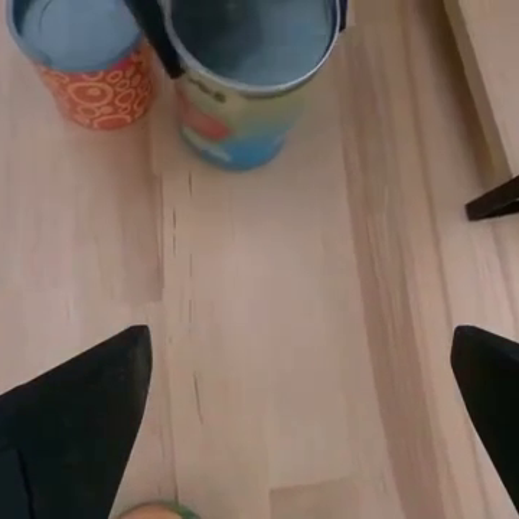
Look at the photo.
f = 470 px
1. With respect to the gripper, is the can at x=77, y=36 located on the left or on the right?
left
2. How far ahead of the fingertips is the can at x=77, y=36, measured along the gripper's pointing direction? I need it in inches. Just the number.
6.0
